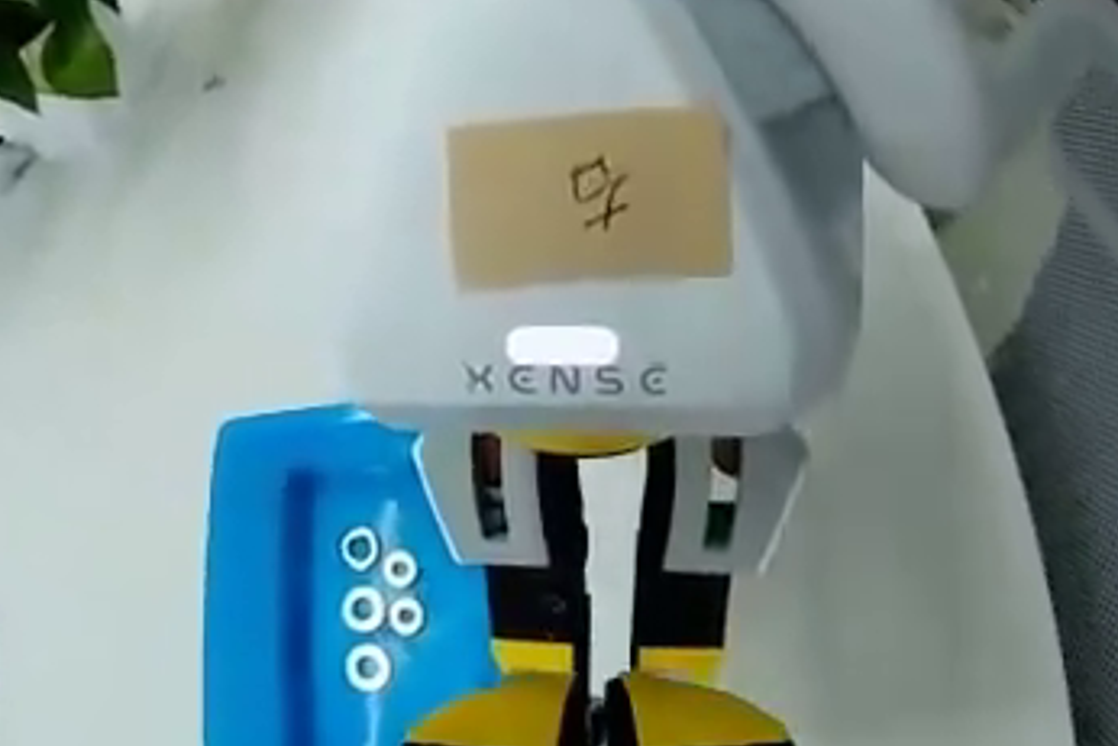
Before I do anything, I need to know how wide the tan sticker at 602,195 is. Give it in millimetres.
15 mm.

Give me a length estimate for the tan sticker at 602,195. Give it in millimetres.
25 mm.

What is the distance between the camera and the tan sticker at 602,195 (millimetres)?
59 mm.

